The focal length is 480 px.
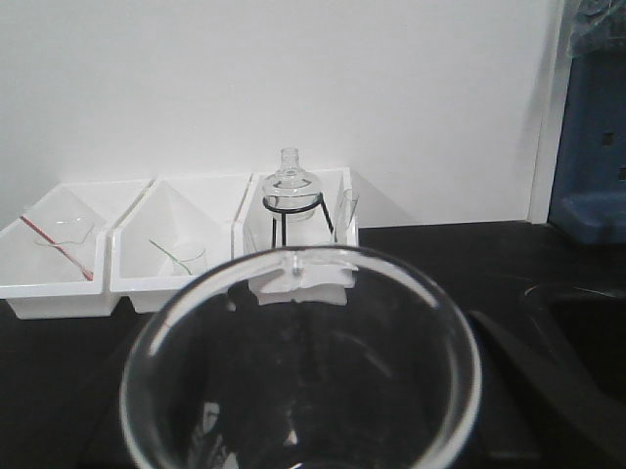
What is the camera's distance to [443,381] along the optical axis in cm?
9.4

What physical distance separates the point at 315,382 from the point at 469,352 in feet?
0.128

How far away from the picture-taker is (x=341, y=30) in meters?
0.701

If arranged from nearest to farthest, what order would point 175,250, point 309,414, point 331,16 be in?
point 309,414 → point 331,16 → point 175,250

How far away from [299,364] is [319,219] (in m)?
0.606

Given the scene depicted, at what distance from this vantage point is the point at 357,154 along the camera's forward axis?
783 mm

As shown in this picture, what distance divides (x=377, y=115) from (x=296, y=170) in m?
0.190

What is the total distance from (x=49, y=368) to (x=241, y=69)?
0.477 meters

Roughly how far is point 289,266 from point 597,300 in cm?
63.9

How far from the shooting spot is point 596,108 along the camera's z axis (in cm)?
71.1

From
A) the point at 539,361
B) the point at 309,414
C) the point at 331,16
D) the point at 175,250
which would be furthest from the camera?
the point at 175,250

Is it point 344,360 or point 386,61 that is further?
point 386,61

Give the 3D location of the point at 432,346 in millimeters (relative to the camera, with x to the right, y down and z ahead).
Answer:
(25, 27, 101)

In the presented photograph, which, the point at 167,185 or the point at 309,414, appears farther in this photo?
the point at 167,185

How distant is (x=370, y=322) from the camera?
0.365 ft

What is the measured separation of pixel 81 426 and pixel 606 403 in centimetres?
8.3

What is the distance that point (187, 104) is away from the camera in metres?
0.753

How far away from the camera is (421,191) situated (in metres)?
0.807

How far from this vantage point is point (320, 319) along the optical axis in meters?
0.115

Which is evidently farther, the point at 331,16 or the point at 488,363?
the point at 331,16

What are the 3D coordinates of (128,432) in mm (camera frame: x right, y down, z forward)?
(-30, 35, 79)

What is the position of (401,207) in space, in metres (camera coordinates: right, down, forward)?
(0.152, -0.019, 0.822)

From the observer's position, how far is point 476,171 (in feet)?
2.589
